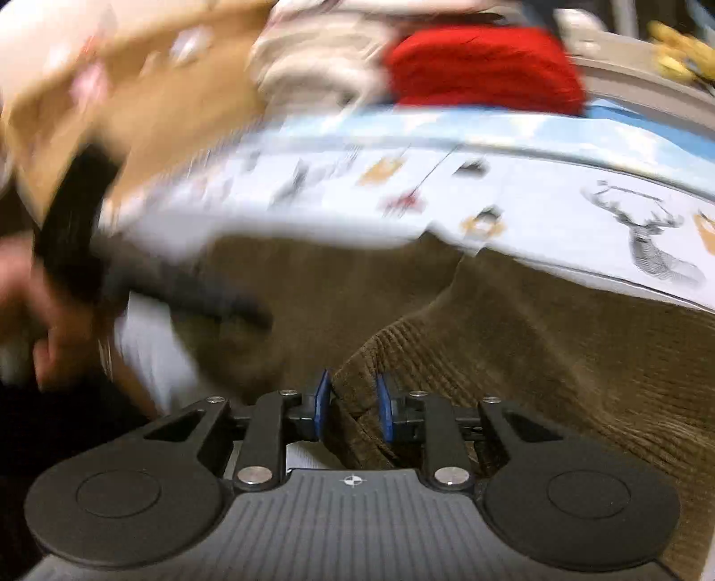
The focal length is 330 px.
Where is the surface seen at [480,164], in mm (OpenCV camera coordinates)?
(219, -236, 520)

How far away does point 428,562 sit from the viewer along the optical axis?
0.04 m

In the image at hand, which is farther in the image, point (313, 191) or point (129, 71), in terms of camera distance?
point (129, 71)

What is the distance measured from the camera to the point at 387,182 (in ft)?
1.76

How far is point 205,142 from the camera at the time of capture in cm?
105.9

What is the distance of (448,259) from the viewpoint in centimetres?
31.2

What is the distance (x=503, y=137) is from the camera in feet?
1.88

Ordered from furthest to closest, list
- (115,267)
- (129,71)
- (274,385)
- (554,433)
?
1. (129,71)
2. (274,385)
3. (115,267)
4. (554,433)

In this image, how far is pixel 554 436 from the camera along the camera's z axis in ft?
0.22

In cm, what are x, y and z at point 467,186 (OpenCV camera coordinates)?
(17.2, -17.4, 47.1)

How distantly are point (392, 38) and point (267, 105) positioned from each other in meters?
0.60

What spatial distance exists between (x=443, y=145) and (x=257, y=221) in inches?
15.68

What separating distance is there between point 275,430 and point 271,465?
14 mm

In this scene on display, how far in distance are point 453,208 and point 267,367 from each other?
32.1 centimetres

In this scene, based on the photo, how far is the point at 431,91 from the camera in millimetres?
800

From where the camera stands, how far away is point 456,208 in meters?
0.43

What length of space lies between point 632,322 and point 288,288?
1.082 ft

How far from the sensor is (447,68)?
0.71 m

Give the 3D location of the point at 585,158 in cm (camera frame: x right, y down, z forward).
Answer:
(42.6, -26.1, 46.7)

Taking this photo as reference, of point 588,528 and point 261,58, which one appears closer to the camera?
point 588,528

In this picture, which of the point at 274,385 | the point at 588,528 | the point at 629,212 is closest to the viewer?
the point at 588,528

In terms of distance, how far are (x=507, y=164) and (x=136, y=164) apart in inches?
43.17

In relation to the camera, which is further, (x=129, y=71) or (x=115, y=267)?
(x=129, y=71)
